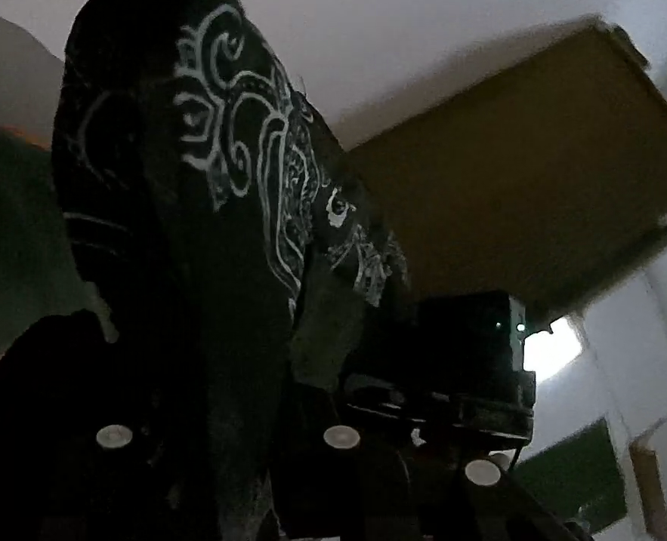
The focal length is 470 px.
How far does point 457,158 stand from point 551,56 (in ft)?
1.463

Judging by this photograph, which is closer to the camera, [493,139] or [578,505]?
[493,139]

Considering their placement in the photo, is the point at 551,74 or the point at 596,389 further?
the point at 596,389

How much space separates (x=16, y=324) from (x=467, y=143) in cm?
112.1

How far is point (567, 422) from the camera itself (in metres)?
3.057

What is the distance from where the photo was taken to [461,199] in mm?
1176

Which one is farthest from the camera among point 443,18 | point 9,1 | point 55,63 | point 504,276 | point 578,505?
point 578,505

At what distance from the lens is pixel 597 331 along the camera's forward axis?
302.3 centimetres

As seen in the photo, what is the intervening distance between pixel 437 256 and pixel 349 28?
0.616 metres

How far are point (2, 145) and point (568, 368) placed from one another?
3.530m

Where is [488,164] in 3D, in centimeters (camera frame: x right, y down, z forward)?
(42.1, -26.9, 116.7)

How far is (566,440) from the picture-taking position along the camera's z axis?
288.3 cm

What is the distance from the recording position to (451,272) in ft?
3.854

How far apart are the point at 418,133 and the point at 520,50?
388 mm

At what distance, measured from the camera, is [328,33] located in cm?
77.8

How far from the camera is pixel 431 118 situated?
47.15 inches

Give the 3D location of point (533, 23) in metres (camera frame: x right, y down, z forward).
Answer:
(0.545, -0.597, 0.983)

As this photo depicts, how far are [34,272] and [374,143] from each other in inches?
38.56

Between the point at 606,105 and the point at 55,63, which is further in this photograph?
the point at 606,105

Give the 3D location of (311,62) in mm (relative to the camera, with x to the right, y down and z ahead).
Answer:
(-31, -405, 843)

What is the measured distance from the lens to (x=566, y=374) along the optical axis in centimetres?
307.5

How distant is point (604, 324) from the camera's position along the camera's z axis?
9.888ft

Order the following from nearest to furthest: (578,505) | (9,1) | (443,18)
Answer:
(9,1), (443,18), (578,505)
